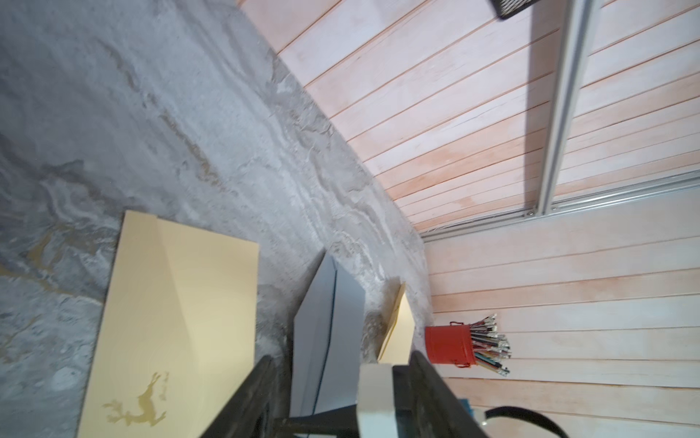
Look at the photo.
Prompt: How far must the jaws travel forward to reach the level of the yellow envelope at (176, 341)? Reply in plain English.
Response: About 2.1 in along the axis.

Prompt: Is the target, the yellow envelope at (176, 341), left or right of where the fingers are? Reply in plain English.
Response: The yellow envelope at (176, 341)? left.

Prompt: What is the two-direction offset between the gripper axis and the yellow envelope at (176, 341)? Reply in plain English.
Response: It's 4.5 in left and 2.2 in down in the gripper's frame.

